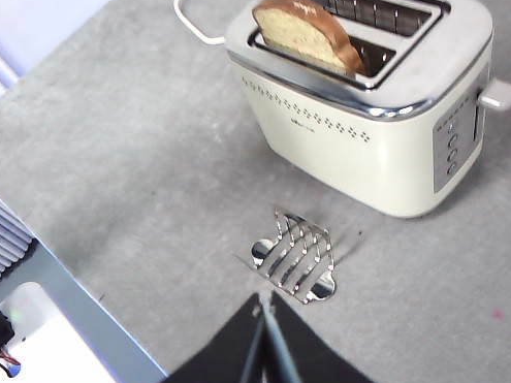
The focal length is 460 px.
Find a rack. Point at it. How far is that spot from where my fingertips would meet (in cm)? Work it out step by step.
Where the fingertips would meet: pixel (268, 325), depth ≈ 12.3 cm
Rack: pixel (295, 257), depth ≈ 53.2 cm
Forward = object depth − fingertip depth = 53.2 − 12.3 = 40.9 cm
Right of the fingertips ≈ 3.4 cm
Down from the fingertips ≈ 2.0 cm
Distance = √(forward² + right² + down²) = √(40.9² + 3.4² + 2.0²) = 41.1 cm
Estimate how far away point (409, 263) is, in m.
0.487
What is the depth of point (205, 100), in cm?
71.8
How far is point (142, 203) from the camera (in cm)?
64.4
